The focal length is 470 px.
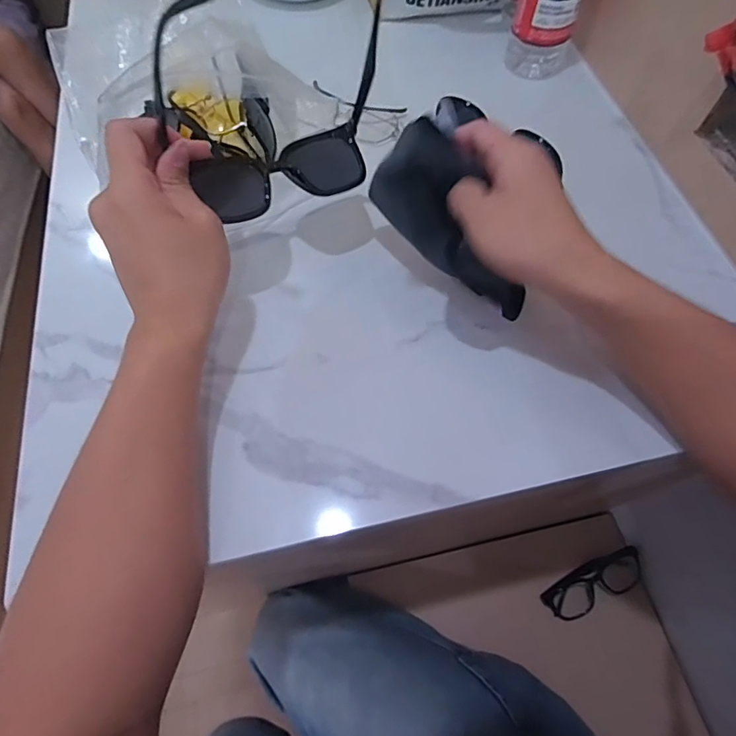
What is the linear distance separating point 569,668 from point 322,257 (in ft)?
2.108

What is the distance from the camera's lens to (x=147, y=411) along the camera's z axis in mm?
280

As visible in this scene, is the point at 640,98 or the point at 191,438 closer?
the point at 191,438

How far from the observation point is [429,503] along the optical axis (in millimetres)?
322

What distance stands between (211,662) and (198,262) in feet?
3.586

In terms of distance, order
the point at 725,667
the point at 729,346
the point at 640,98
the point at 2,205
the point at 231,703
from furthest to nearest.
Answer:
the point at 2,205 > the point at 231,703 > the point at 725,667 > the point at 640,98 > the point at 729,346

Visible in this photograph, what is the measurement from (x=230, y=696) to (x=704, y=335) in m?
1.191

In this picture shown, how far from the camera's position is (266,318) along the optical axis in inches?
15.21

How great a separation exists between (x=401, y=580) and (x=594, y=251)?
0.529m

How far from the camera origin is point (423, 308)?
38.9 cm

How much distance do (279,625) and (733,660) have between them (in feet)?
1.737

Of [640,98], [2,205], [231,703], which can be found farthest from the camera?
[2,205]

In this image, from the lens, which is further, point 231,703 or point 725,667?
point 231,703

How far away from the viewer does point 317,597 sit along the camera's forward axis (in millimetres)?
604

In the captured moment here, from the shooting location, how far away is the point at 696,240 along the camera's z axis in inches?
16.64

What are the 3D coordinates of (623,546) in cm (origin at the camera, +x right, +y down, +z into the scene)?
(37.1, 25.9, 68.1)

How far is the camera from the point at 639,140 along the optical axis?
0.479 m

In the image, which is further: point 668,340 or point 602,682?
point 602,682

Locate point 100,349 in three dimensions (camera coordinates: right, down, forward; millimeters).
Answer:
(-215, -15, 377)

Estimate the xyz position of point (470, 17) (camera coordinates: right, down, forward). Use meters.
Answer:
(0.127, -0.435, 0.581)

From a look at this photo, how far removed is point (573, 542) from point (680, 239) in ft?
1.510

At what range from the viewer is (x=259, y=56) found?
479 mm

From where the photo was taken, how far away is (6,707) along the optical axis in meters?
0.223
